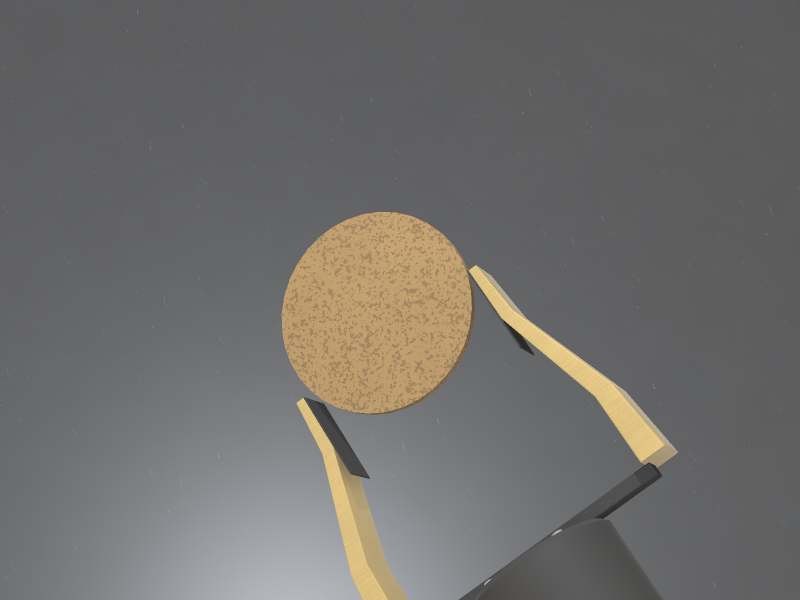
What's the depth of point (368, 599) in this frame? Estimated at 65 centimeters.
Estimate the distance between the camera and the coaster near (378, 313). I'd estimate 69 centimeters.
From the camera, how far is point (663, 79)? Estimated at 180 centimeters.
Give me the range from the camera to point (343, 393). Depth: 69 centimeters.
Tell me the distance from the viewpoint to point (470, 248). Point (470, 248) sits about 167 centimeters away.
